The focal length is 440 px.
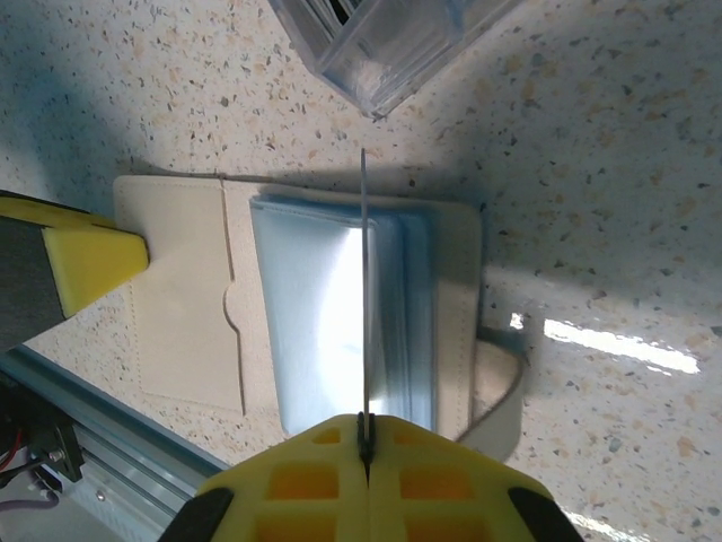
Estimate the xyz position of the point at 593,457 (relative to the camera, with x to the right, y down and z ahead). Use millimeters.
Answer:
(69, 54, 130)

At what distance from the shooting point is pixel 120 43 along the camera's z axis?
0.17 metres

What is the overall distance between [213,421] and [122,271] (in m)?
0.10

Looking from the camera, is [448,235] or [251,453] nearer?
[448,235]

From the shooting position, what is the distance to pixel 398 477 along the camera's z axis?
0.07 meters

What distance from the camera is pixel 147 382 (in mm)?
257

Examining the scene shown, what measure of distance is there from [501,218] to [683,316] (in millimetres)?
49

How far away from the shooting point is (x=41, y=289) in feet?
0.53

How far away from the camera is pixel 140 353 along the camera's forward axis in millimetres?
248

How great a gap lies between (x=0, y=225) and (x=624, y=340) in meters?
0.20

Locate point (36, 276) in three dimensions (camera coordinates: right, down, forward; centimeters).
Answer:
(-11.9, 0.0, 15.9)

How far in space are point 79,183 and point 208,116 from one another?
0.11 meters

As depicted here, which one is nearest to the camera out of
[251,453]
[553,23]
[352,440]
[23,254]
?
[352,440]

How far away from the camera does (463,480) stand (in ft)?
0.22

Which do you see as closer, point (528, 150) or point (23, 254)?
point (528, 150)

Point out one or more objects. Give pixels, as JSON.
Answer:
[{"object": "clear box", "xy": [394, 45]}]

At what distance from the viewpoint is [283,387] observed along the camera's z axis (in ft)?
0.56

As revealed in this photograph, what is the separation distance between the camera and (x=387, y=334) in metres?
0.13
